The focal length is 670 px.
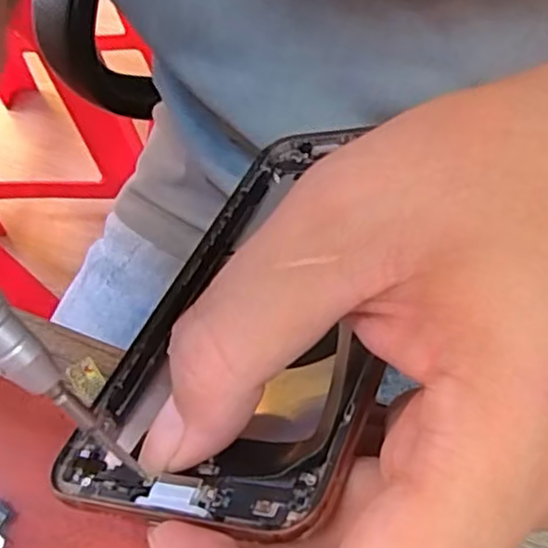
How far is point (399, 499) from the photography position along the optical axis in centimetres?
9.8

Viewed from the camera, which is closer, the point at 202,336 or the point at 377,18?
the point at 202,336

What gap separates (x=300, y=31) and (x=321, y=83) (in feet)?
0.071

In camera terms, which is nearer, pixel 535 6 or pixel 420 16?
pixel 535 6

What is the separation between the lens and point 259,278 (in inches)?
5.01

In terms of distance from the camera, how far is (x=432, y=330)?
112 millimetres

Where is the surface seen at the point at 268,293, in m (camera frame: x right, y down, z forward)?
(-0.001, 0.004, 0.126)

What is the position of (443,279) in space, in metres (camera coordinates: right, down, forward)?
(0.029, 0.001, 0.114)

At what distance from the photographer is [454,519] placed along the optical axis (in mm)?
92

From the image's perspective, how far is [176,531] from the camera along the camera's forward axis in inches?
4.82

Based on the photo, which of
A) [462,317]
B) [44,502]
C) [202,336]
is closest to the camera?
[462,317]

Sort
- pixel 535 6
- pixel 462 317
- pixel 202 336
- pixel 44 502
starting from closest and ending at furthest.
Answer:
pixel 462 317 → pixel 202 336 → pixel 44 502 → pixel 535 6

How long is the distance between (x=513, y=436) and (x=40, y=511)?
11.9 centimetres

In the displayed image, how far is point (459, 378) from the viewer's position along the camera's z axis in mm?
102

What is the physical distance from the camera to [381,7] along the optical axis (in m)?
0.274

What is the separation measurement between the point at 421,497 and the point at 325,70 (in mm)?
232

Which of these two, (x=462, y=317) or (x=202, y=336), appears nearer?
(x=462, y=317)

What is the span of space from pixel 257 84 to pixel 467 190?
200 mm

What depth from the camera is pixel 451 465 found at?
9.5 cm

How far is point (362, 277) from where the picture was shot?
0.407 feet

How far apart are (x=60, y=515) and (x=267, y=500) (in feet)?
0.197

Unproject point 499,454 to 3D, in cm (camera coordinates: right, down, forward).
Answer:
(3.3, 2.7, 9.3)

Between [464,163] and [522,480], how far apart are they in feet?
0.194
